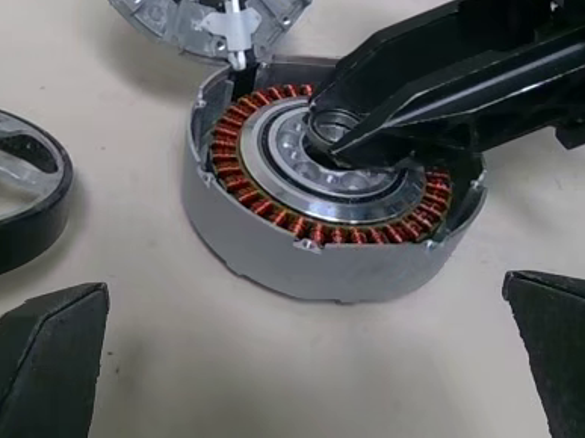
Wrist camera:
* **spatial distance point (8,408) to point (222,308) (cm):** 10.2
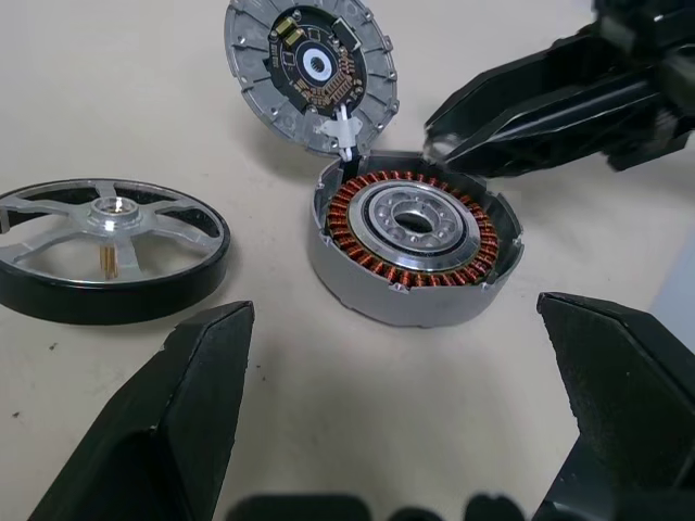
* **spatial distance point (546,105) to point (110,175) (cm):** 18.3
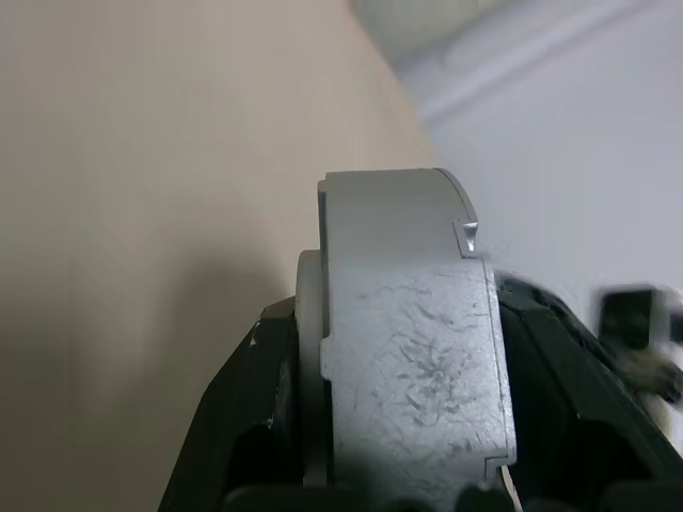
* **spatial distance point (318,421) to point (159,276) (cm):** 8.8
